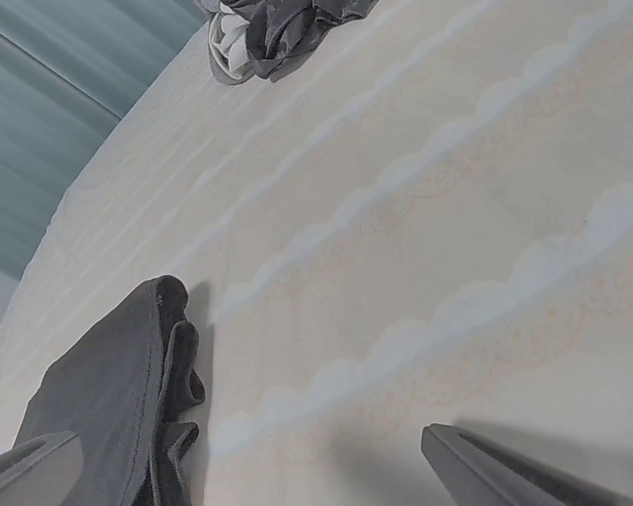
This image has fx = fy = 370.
Who's farther from the camera here, the spot at pixel (456,371) or the spot at pixel (254,25)?
=> spot at pixel (254,25)
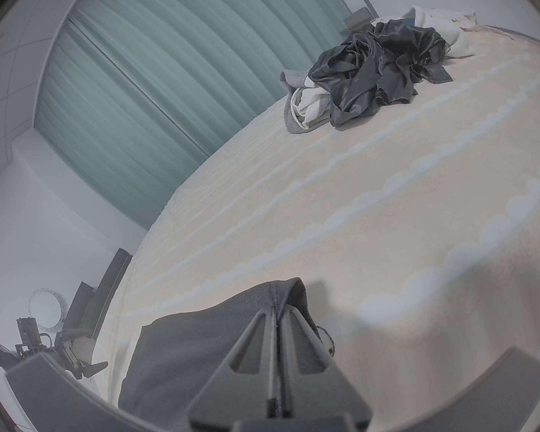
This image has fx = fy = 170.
Who's farther from the camera here, the spot at pixel (357,296) or the spot at pixel (190,198)?
=> spot at pixel (190,198)
